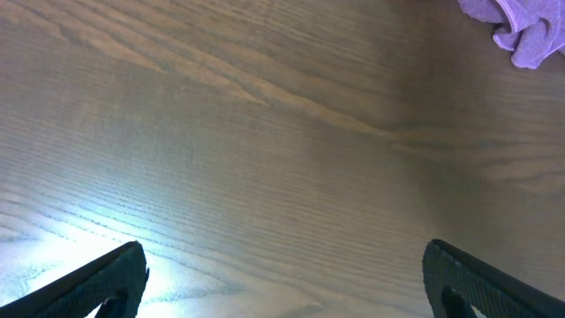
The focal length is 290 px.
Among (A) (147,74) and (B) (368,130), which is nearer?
(A) (147,74)

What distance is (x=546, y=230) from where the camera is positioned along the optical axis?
333 millimetres

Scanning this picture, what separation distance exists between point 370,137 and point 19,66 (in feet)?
1.128

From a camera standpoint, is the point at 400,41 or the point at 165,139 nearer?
the point at 165,139

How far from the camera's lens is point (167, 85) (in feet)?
0.914

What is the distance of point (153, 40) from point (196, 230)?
19.0 centimetres

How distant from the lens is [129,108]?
27.2cm

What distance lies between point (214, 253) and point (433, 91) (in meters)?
0.292

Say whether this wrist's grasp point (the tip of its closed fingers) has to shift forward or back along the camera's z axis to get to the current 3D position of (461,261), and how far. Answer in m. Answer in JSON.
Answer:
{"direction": "back", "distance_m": 0.018}

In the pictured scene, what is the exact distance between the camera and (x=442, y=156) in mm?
318

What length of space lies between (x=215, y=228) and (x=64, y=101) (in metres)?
0.185

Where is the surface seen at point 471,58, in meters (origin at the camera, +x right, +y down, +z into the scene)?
(0.224, -0.115, 0.331)

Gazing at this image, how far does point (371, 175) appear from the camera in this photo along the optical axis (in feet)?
1.000

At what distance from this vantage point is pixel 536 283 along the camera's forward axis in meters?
0.327

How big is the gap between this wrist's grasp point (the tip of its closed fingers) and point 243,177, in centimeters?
19.4

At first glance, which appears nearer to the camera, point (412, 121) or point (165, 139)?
point (165, 139)

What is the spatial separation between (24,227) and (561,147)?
579 mm

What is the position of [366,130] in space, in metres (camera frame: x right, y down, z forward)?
(0.093, -0.029, 0.307)

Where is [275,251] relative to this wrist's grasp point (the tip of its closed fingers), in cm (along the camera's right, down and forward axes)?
(-0.4, 5.8, 19.1)

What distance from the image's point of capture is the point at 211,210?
279 mm

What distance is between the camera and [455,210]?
12.49 inches

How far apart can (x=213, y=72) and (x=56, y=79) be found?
143mm

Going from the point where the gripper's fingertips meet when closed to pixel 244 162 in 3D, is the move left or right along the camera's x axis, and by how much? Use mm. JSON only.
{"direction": "left", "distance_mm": 35}

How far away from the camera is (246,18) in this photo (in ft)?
0.964

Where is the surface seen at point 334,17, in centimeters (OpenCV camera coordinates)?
(5.9, -15.2, 30.8)
